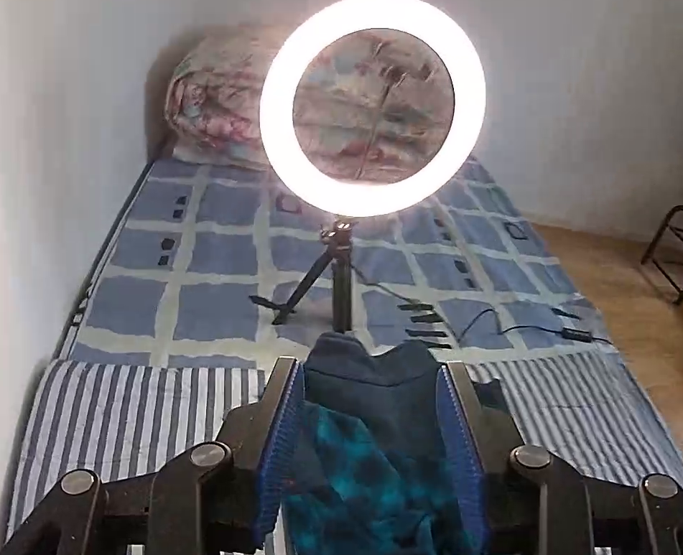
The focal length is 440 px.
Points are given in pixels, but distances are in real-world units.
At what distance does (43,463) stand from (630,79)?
2.21m

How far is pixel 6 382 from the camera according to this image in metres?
0.36

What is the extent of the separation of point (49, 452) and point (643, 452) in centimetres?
85.6

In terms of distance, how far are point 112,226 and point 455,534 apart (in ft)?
2.35

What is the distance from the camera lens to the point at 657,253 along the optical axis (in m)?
1.98

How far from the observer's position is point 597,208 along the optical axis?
6.271 feet

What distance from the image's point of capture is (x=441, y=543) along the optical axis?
0.39m

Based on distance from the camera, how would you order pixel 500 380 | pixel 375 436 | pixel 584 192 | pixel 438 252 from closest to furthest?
pixel 375 436
pixel 500 380
pixel 438 252
pixel 584 192

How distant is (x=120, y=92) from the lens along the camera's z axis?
63.0 cm

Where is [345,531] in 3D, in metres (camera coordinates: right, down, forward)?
(0.001, 0.262, 0.405)

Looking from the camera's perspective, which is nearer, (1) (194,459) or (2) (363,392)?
(1) (194,459)

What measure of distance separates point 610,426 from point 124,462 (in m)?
0.72

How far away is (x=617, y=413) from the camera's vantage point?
2.088ft

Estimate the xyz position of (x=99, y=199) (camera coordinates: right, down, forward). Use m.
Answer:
(-0.386, -0.119, 0.625)

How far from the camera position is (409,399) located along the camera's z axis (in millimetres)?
566

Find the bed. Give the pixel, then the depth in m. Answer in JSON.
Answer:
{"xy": [192, 266], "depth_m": 0.744}

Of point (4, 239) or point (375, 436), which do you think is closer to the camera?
point (4, 239)

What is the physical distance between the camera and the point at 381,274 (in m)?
0.85
